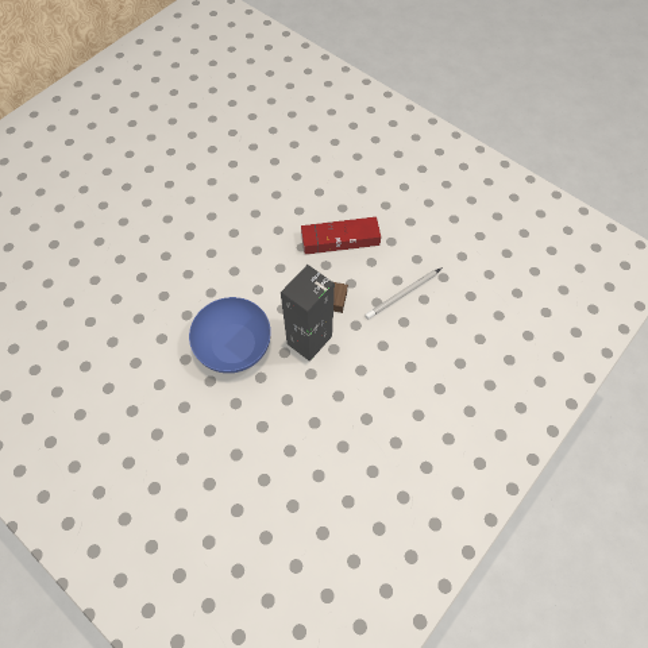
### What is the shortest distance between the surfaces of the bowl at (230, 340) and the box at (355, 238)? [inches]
4.5 inches.

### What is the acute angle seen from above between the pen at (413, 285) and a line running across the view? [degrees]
35 deg.

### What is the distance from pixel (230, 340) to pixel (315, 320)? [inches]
5.9 inches.

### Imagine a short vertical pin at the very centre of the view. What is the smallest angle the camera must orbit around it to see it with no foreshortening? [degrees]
64 deg.

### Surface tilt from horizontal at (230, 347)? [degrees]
0 deg.

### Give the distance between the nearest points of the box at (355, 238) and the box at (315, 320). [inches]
4.0 inches.

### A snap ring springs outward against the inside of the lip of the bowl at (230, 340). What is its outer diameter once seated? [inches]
3.9 inches.

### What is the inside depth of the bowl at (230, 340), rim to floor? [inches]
1.3 inches.

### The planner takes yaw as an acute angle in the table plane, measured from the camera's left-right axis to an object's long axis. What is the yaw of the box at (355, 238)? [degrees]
8 deg.

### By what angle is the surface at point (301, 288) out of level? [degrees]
0 deg.

